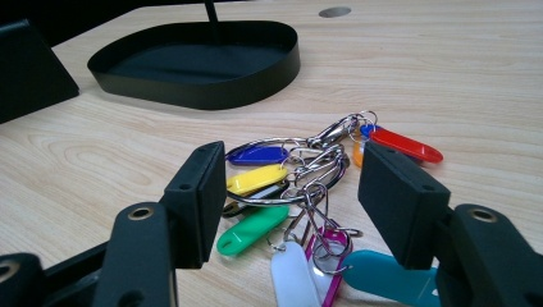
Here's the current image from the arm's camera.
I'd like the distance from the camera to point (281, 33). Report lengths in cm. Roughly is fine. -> 34 centimetres.
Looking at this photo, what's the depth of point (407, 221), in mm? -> 74 millimetres.
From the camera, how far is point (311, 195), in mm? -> 146 millimetres.
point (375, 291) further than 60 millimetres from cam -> Yes.
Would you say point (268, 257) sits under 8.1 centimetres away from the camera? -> No.
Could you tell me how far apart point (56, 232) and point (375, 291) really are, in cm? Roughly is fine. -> 21 centimetres.
